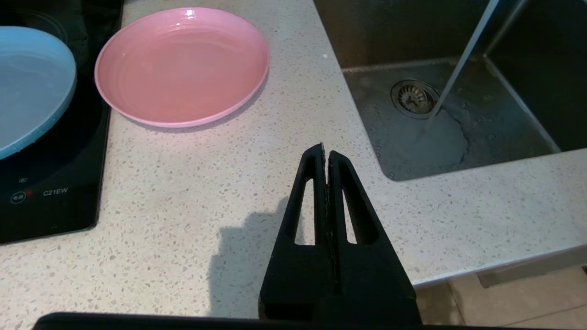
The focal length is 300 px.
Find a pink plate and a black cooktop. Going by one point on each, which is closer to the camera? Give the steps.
Pink plate: at (183, 64), depth ~ 37.7 cm
Black cooktop: at (51, 193), depth ~ 28.1 cm
Comparison: 28.1 < 37.7
Closer to the camera: black cooktop
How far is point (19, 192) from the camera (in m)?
0.28
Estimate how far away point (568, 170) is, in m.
0.33
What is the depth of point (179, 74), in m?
0.37
